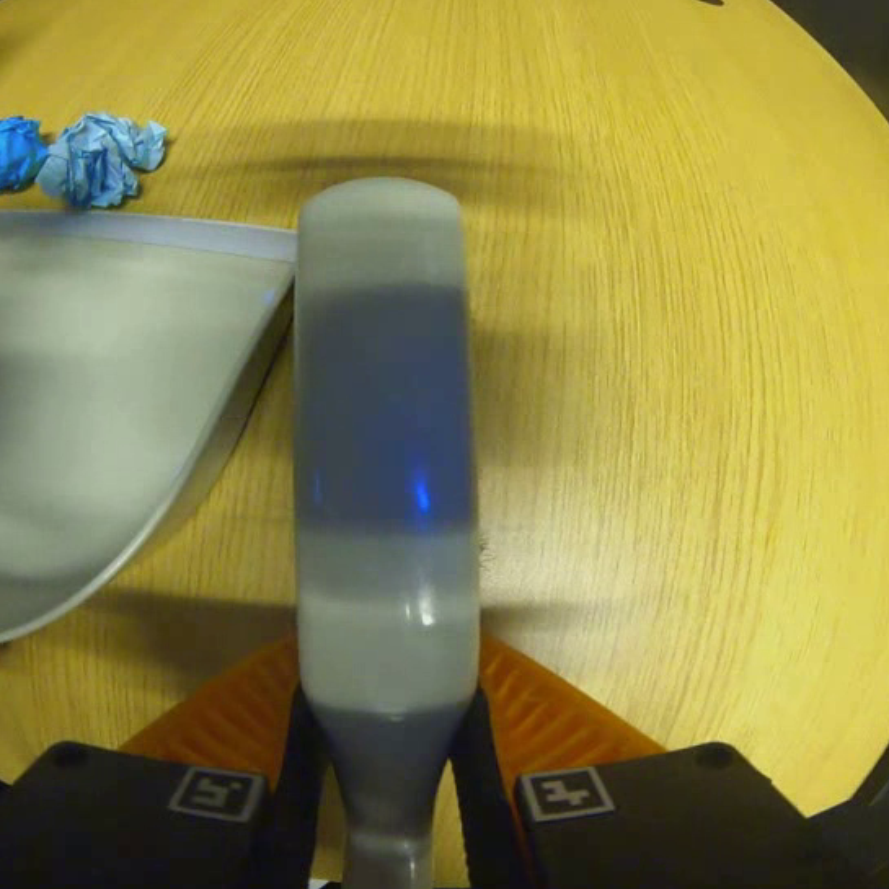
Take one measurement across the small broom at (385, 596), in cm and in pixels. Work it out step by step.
Actual size ~ 3.4 cm
Endpoints: (298, 600), (478, 592)
Size in pixels = sqrt((478 - 298)**2 + (600 - 592)**2) = 180 px
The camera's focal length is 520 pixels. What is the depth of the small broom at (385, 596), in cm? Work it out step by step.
Distance = focal length * actual size / size in pixels = 520 * 3.4 / 180 = 9.8 cm
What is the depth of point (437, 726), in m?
0.090
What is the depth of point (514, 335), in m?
0.142
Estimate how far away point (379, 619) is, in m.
0.090
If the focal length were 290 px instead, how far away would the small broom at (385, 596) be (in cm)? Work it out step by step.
Distance = focal length * actual size / size in pixels = 290 * 3.4 / 180 = 5.5 cm
